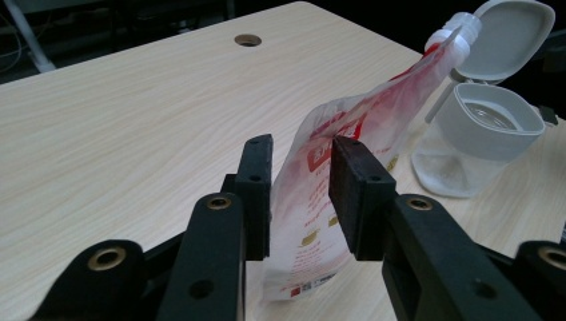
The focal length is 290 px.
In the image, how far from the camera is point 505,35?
0.272 m

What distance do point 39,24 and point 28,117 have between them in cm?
162.3

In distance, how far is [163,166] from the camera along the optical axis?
0.312m

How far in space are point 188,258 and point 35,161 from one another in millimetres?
339

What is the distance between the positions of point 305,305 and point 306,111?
0.829 ft

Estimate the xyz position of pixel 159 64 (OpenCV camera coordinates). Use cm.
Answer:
(-18.8, -14.6, 44.0)

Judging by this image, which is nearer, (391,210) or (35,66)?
(391,210)

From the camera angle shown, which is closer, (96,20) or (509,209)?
(509,209)

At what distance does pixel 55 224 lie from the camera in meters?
0.256

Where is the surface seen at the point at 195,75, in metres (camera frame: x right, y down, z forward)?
(-0.130, -0.127, 0.431)

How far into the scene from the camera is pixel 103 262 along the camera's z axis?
59 mm

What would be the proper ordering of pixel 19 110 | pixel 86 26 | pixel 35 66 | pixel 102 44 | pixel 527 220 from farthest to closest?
1. pixel 86 26
2. pixel 102 44
3. pixel 35 66
4. pixel 19 110
5. pixel 527 220

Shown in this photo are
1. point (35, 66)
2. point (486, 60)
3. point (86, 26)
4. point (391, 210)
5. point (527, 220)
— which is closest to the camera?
point (391, 210)

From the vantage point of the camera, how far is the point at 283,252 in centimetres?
16.0

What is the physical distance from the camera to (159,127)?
0.350 m

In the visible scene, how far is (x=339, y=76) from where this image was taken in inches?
18.79

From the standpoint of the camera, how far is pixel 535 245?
0.206 ft

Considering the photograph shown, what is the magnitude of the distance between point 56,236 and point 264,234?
10.02 inches

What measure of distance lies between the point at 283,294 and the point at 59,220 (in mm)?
213

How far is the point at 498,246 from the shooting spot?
29.3cm

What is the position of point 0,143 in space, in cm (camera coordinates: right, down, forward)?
(-30.0, -1.8, 30.6)

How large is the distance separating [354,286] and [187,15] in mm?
1236

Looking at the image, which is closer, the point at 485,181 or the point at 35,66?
the point at 485,181
